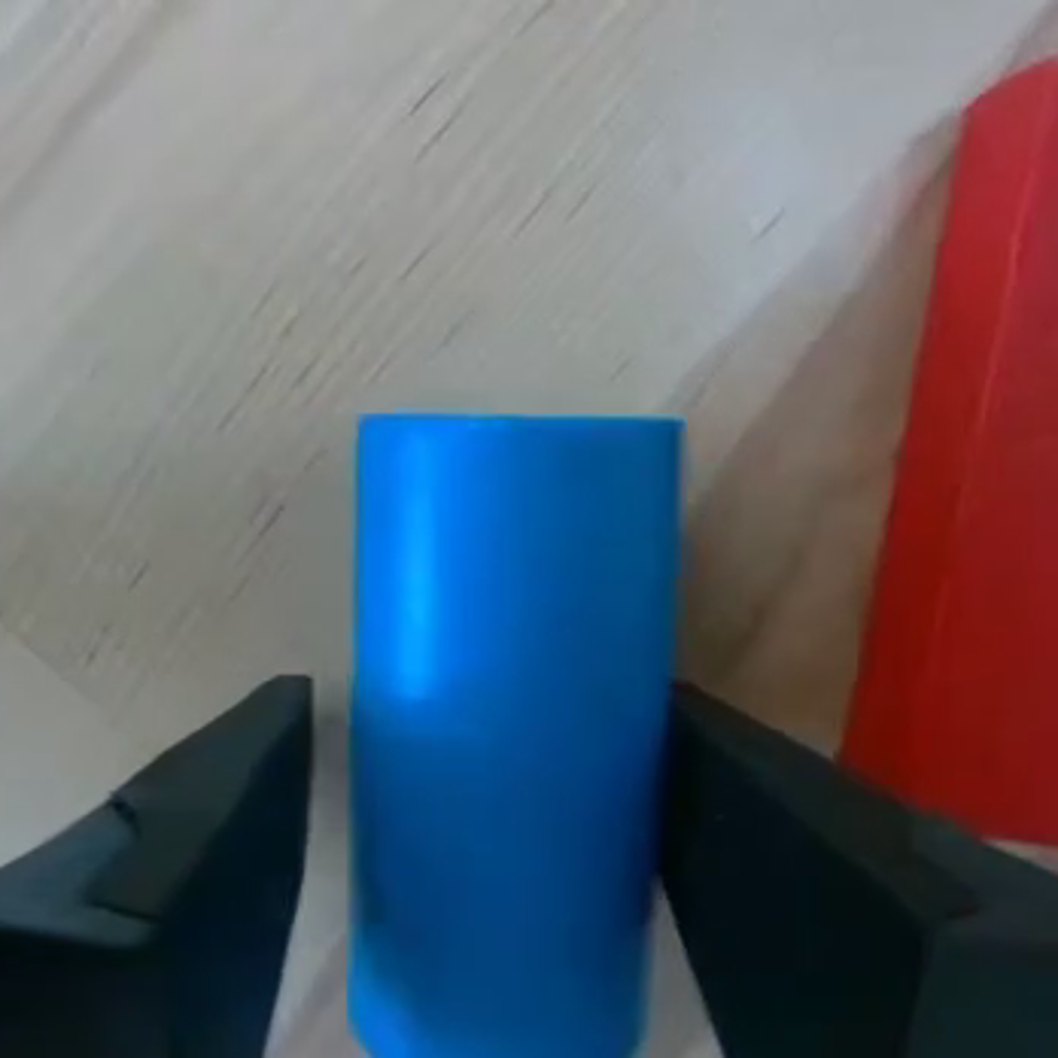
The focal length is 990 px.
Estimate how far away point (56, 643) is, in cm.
11.8
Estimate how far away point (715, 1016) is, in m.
0.09
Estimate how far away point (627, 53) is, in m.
0.11
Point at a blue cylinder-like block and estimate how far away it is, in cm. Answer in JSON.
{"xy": [521, 506], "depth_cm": 8.6}
